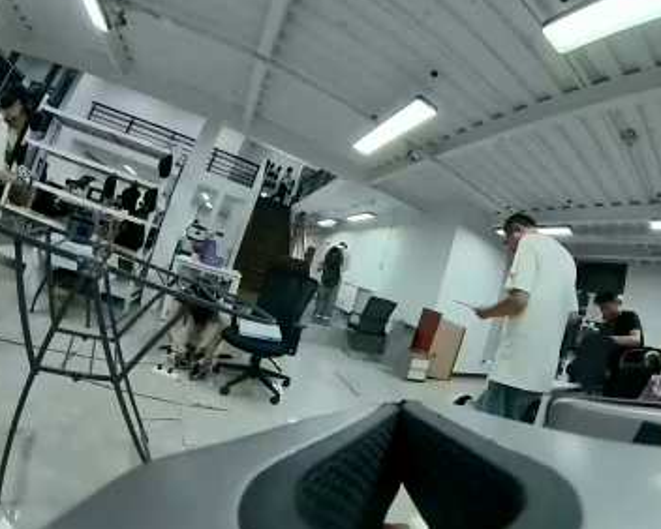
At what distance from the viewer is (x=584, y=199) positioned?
2.637 meters

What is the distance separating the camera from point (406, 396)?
2.898 m

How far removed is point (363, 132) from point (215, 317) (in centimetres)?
269.9

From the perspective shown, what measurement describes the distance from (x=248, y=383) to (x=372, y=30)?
9.827ft

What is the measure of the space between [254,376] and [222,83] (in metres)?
3.385

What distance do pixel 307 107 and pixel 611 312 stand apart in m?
3.823

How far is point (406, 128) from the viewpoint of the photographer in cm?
225.6

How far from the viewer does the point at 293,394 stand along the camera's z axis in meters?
2.364

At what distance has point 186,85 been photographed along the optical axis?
11.451 feet

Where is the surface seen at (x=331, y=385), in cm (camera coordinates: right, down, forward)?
(-2.2, 124.3, 281.4)

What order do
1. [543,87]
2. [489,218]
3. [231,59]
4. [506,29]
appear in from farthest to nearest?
[489,218], [231,59], [543,87], [506,29]

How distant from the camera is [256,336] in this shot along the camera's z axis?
219.6cm

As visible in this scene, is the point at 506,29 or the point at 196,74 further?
the point at 196,74

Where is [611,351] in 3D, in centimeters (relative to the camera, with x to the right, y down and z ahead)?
(193.4, 64.8, 133.1)

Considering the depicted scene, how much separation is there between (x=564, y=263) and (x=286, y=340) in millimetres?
2043

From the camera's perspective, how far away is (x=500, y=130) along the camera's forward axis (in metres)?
2.071

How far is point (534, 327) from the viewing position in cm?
109.0

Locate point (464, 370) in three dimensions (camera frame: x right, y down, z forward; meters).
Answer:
(2.223, 1.852, 4.276)

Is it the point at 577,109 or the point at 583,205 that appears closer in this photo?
the point at 577,109

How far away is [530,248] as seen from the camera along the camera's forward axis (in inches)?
44.83

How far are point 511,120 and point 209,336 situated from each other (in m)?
3.244

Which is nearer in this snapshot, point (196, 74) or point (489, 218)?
point (196, 74)

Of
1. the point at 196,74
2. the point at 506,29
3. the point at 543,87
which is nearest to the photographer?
the point at 506,29
